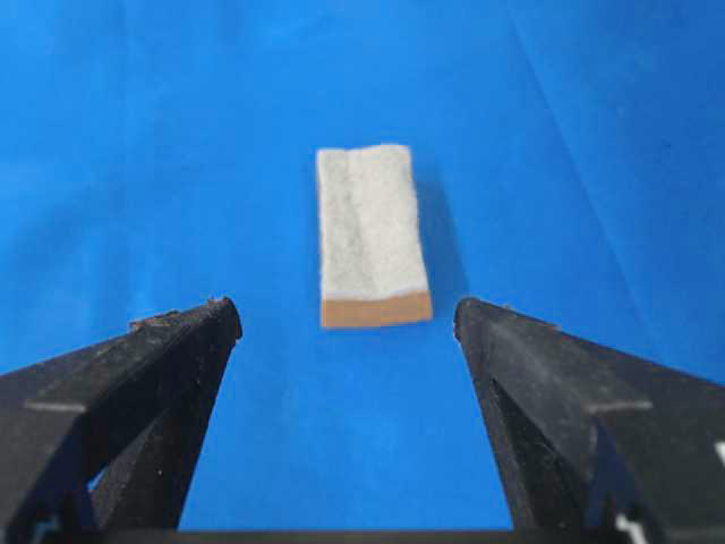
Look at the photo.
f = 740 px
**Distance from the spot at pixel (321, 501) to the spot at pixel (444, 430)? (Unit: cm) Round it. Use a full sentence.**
A straight line from the spot at pixel (444, 430) to the spot at pixel (321, 501) would be 7 cm long.

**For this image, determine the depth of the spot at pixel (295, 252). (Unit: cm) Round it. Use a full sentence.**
The camera sees the spot at pixel (295, 252) at a depth of 42 cm.

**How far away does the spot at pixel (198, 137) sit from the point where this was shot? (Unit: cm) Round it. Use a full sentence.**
The estimated depth of the spot at pixel (198, 137) from the camera is 48 cm.

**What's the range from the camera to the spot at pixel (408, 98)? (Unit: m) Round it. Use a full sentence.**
Seen from the camera, the spot at pixel (408, 98) lies at a depth of 0.49 m.

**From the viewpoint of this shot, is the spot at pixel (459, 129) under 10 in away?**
No.

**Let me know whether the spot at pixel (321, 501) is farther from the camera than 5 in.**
Yes.

